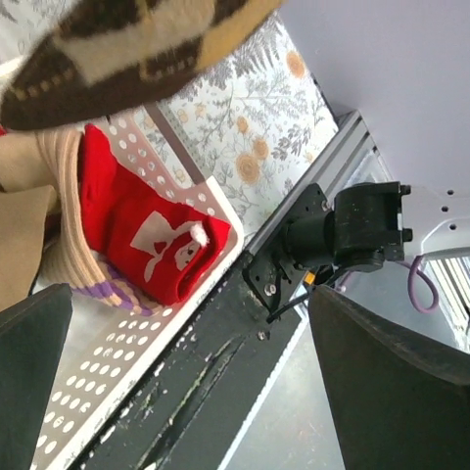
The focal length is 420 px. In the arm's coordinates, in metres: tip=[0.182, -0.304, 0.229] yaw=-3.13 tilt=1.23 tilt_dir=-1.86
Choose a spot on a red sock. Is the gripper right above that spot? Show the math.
Red sock: at (162, 240)
Where the gripper would land: (9, 320)
Error right in the image ~ 0.101 m
Error up in the image ~ 0.068 m
Image right, in the arm's axes = (cos(yaw), sin(yaw)) = (cos(-3.13), sin(-3.13)) = (-1.000, -0.012)
Image up, in the arm's axes = (-sin(yaw), cos(yaw)) = (0.012, -1.000)
Move = error right * image right + error up * image up = 0.101 * (-1.000, -0.012) + 0.068 * (0.012, -1.000) = (-0.100, -0.069) m
Goal = tip + move = (0.182, -0.304) + (-0.100, -0.069) = (0.082, -0.373) m
Distance to move = sqrt((-0.100)**2 + (-0.069)**2) = 0.121 m
Lined up (within 0.02 m)? 0.121 >= 0.02, so no
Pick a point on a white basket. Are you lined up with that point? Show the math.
White basket: at (117, 340)
Where the gripper would land: (9, 320)
Error right in the image ~ 0.073 m
Error up in the image ~ -0.014 m
Image right, in the arm's axes = (cos(yaw), sin(yaw)) = (cos(-3.13), sin(-3.13)) = (-1.000, -0.012)
Image up, in the arm's axes = (-sin(yaw), cos(yaw)) = (0.012, -1.000)
Move = error right * image right + error up * image up = 0.073 * (-1.000, -0.012) + (-0.014) * (0.012, -1.000) = (-0.073, 0.013) m
Goal = tip + move = (0.182, -0.304) + (-0.073, 0.013) = (0.109, -0.291) m
Distance to move = sqrt((-0.073)**2 + 0.013**2) = 0.074 m
Lined up (within 0.02 m)? 0.074 >= 0.02, so no
